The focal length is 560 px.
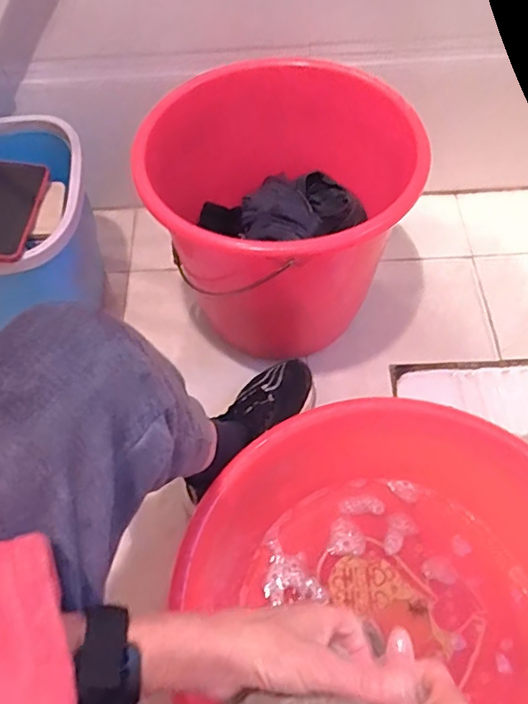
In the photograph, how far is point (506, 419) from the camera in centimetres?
85.4

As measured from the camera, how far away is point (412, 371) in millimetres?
886

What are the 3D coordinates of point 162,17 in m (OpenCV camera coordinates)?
(-0.149, -0.488, 0.813)

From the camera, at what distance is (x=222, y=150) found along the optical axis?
853mm

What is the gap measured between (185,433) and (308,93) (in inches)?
21.60

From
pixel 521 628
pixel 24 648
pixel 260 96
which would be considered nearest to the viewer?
pixel 24 648

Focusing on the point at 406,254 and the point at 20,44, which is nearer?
the point at 20,44

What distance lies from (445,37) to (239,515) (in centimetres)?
75.4

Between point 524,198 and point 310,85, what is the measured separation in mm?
534

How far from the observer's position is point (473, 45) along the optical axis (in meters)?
0.844

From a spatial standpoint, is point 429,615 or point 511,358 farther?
point 511,358

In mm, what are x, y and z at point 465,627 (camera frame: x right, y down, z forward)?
(246, 336, 680)

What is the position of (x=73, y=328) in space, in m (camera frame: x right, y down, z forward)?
(-0.117, -0.014, 0.342)

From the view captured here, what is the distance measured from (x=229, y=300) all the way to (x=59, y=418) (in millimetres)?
405

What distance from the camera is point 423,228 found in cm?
102.1

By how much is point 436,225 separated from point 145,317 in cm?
55.5

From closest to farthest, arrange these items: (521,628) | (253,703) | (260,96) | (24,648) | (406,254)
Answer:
1. (24,648)
2. (253,703)
3. (521,628)
4. (260,96)
5. (406,254)

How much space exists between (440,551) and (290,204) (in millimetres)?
508

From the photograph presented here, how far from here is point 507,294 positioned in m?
0.952

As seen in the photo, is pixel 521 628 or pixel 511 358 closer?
pixel 521 628

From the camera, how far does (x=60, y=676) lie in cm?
27.4

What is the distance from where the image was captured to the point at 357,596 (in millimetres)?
709

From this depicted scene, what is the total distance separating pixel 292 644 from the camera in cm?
32.6
